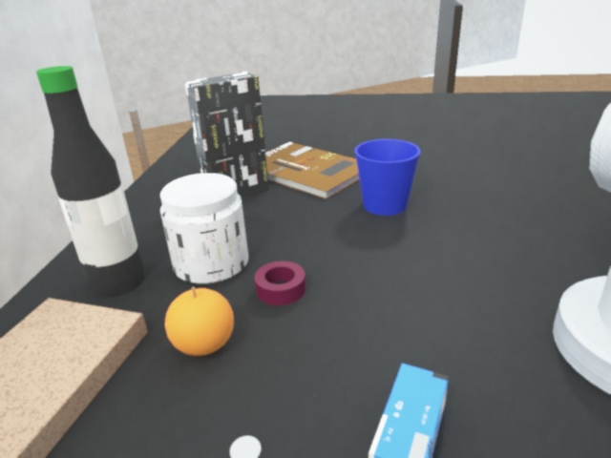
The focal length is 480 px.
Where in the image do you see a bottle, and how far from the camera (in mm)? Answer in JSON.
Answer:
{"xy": [90, 191], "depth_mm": 453}

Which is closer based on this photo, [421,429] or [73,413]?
[421,429]

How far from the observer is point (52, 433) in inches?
13.88

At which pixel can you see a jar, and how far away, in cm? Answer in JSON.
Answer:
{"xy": [204, 227], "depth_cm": 48.4}

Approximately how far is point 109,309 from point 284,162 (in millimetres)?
411

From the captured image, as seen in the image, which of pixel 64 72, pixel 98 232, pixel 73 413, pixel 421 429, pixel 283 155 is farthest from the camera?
pixel 283 155

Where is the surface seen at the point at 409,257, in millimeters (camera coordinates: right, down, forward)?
(120, 33, 553)

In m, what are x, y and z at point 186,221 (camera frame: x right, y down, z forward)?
(-0.120, -0.007, 0.482)

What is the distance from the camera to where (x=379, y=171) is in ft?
1.973

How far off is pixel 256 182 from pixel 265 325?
0.981 feet

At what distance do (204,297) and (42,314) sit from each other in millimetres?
168

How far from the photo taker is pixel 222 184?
20.15 inches

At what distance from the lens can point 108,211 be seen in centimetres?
47.1

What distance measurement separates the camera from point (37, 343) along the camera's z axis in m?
0.420

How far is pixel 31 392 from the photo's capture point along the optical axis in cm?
37.1

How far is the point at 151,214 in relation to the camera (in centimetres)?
67.6

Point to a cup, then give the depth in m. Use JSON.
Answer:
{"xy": [386, 176], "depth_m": 0.604}

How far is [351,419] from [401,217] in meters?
0.328

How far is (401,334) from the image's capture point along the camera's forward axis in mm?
443

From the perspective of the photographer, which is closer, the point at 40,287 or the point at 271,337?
the point at 271,337
